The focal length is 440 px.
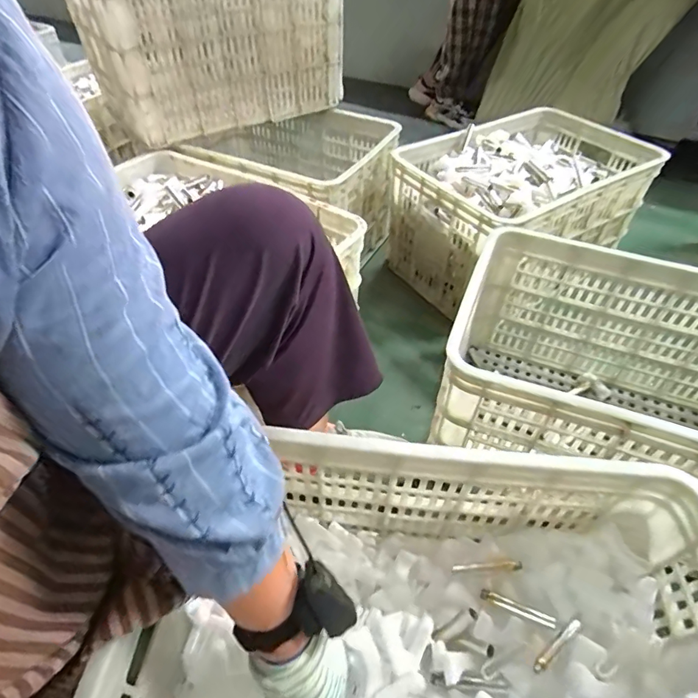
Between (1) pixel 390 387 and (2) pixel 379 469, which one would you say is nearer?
(2) pixel 379 469

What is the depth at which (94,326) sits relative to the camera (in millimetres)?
213

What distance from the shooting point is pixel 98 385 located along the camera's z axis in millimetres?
229

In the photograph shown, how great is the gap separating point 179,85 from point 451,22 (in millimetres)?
962

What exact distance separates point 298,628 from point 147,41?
3.142 ft

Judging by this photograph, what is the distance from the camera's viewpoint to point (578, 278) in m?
0.735

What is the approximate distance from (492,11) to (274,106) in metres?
0.730

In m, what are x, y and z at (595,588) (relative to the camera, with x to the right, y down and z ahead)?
(0.284, 0.275, 0.509)

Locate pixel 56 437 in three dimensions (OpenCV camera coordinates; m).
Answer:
(-0.167, 0.050, 0.252)

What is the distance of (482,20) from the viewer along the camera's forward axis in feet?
4.220

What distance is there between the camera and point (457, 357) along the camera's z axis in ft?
1.789

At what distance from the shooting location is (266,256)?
0.372m

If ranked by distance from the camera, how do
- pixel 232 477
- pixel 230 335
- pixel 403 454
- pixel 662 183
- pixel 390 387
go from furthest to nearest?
pixel 662 183
pixel 390 387
pixel 403 454
pixel 230 335
pixel 232 477

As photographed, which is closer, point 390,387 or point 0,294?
point 0,294

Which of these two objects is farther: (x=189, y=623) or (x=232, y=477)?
(x=189, y=623)

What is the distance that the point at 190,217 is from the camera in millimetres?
365

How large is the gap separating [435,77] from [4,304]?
1786mm

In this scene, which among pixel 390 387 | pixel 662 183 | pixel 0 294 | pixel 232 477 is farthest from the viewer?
pixel 662 183

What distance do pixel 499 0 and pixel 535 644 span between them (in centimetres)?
145.7

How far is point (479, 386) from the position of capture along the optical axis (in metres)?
0.545

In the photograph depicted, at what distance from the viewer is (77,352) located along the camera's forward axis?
0.213m

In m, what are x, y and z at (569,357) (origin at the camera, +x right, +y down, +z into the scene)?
(0.424, 0.017, 0.851)

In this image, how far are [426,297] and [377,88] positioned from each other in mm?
1351
